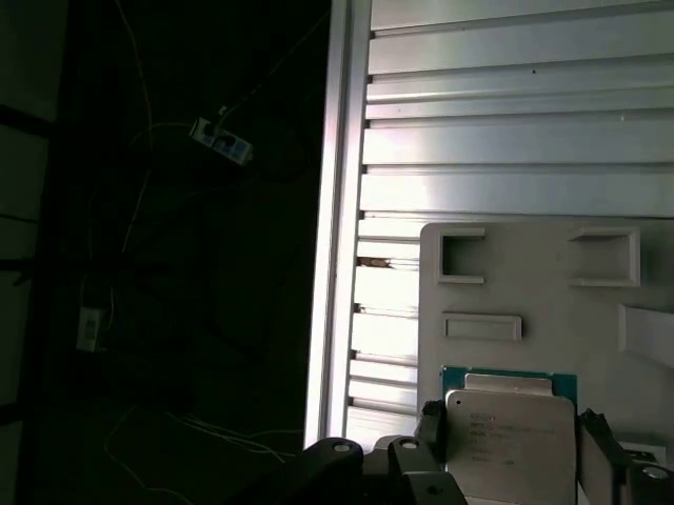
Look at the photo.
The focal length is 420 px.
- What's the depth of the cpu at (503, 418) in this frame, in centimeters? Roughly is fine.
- Judging by eye, the cpu at (503, 418) is 16 cm from the camera.
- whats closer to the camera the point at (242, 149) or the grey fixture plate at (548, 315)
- Of the point at (242, 149) and the grey fixture plate at (548, 315), nearest the camera position is the grey fixture plate at (548, 315).
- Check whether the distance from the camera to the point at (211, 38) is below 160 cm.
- Yes.
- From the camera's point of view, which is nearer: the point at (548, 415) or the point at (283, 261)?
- In the depth comparison of the point at (548, 415) and the point at (283, 261), the closer one is the point at (548, 415).
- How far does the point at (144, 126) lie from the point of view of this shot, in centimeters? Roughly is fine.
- From where the picture was taken, the point at (144, 126) is about 128 cm away.
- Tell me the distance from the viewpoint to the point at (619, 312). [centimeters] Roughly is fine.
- The depth of the point at (619, 312) is 28 cm.
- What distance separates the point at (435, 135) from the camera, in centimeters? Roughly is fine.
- The camera sees the point at (435, 135) at a depth of 33 cm.
